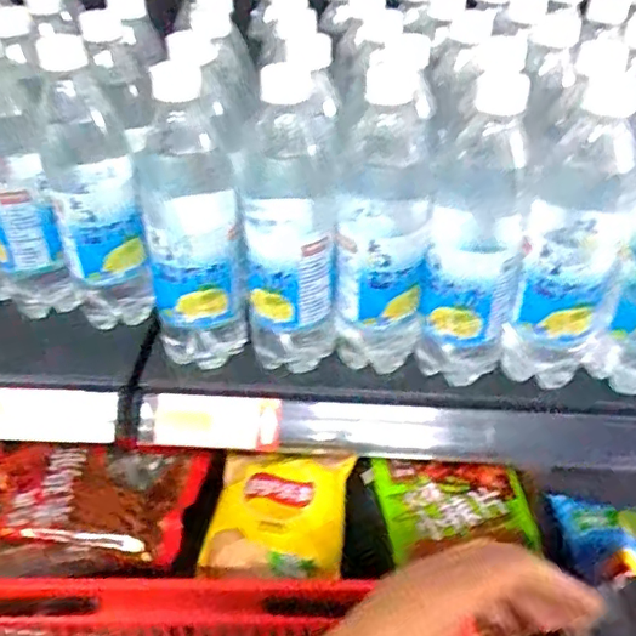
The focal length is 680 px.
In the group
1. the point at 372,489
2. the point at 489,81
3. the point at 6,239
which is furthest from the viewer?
the point at 372,489

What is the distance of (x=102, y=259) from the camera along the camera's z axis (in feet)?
1.770

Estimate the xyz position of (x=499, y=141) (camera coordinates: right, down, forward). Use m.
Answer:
(0.113, -0.110, 0.421)

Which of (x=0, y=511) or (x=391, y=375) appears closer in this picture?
(x=391, y=375)

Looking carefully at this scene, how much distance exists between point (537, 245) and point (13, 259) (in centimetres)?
41.3

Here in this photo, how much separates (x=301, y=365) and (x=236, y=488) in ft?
0.967

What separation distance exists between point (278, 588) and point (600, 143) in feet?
1.407

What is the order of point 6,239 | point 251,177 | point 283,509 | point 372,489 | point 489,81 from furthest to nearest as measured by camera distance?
point 372,489
point 283,509
point 6,239
point 251,177
point 489,81

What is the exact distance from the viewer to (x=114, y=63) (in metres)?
0.545

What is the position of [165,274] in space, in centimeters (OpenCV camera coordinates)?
(-11.0, -3.1, 48.8)

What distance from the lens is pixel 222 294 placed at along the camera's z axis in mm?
499

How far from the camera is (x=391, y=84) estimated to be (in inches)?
17.18

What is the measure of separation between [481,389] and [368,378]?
0.089 m

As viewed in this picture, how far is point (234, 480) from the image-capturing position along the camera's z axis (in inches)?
31.43

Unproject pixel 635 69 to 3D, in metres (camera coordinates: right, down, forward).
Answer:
(0.235, -0.184, 0.502)

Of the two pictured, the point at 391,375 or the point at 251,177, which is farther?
the point at 391,375

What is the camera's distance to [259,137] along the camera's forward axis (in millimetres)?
443

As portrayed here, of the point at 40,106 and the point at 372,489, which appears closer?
the point at 40,106

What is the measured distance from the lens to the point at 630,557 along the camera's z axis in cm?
72.7

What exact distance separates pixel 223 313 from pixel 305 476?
33.8 cm

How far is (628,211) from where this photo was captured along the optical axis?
441 mm

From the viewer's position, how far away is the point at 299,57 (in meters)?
0.456

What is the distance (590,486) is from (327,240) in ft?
1.856
